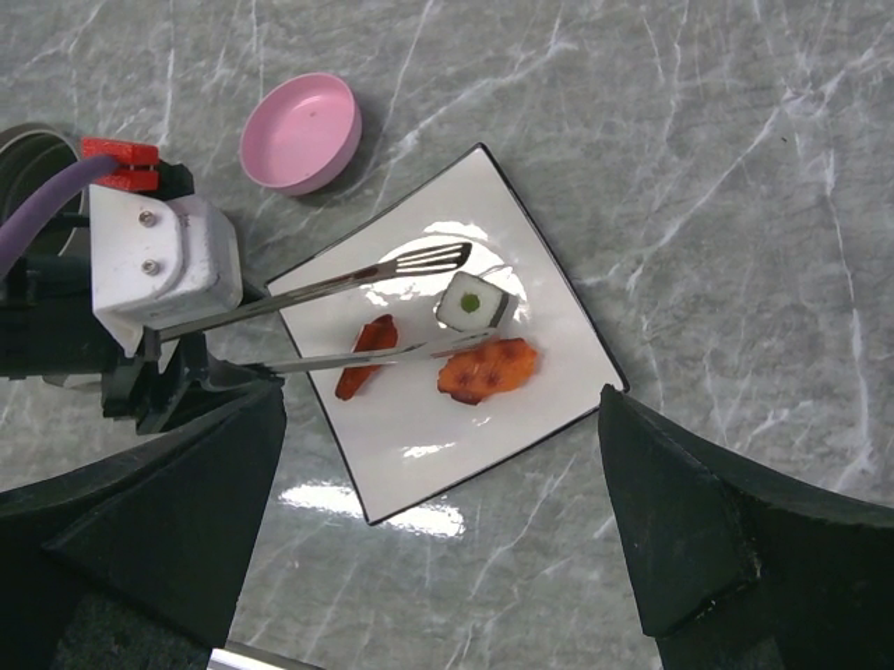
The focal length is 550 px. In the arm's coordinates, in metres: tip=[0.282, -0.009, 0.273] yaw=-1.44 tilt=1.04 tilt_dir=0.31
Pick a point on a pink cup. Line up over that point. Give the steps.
Pink cup: pixel (302, 131)
Spot straight below the gripper: (558, 404)
Offset right in the image ~ -0.220 m
Offset up in the image ~ 0.240 m
Image right, in the arm's axes = (cos(yaw), sin(yaw)) = (cos(-1.44), sin(-1.44)) = (0.130, -0.991)
Image up, in the arm's axes = (-sin(yaw), cos(yaw)) = (0.991, 0.130)
Move = offset right * image right + offset up * image up = -0.220 * (0.130, -0.991) + 0.240 * (0.991, 0.130) = (0.209, 0.249) m
Goal = tip + move = (0.282, -0.009) + (0.209, 0.249) = (0.491, 0.240) m
Distance to move = sqrt(0.209**2 + 0.249**2) = 0.325 m
Lined up already (within 0.02 m)? 0.325 >= 0.02, so no
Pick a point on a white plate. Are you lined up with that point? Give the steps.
White plate: pixel (411, 443)
Spot straight below the gripper: (558, 404)
Offset right in the image ~ -0.110 m
Offset up in the image ~ -0.029 m
Image right, in the arm's axes = (cos(yaw), sin(yaw)) = (cos(-1.44), sin(-1.44)) = (0.130, -0.991)
Image up, in the arm's axes = (-sin(yaw), cos(yaw)) = (0.991, 0.130)
Move = offset right * image right + offset up * image up = -0.110 * (0.130, -0.991) + (-0.029) * (0.991, 0.130) = (-0.043, 0.105) m
Goal = tip + move = (0.282, -0.009) + (-0.043, 0.105) = (0.239, 0.096) m
Distance to move = sqrt((-0.043)**2 + 0.105**2) = 0.113 m
Lined up (within 0.02 m)? 0.113 >= 0.02, so no
